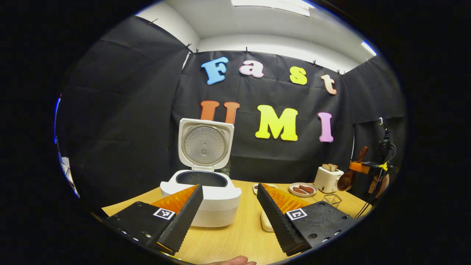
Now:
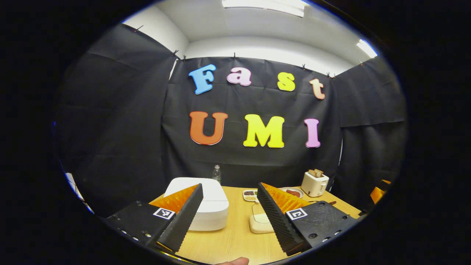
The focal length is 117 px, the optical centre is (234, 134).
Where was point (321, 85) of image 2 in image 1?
[332, 81]
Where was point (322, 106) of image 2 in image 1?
[334, 101]
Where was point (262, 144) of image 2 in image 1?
[275, 136]
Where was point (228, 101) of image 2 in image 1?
[241, 91]
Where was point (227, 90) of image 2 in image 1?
[240, 81]
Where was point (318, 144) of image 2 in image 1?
[331, 139]
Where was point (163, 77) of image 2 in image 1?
[175, 68]
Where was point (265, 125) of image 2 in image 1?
[278, 116]
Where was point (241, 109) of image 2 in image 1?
[254, 100]
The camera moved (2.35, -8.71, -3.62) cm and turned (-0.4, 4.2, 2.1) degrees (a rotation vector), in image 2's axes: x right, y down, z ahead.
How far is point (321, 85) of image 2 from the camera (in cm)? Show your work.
Match in image 1: (332, 81)
Lens distortion: too large to triangulate
Depth by eye: about 85.0 cm
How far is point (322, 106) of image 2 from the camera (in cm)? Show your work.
Match in image 1: (334, 101)
Lens distortion: too large to triangulate
Depth by eye: about 82.6 cm
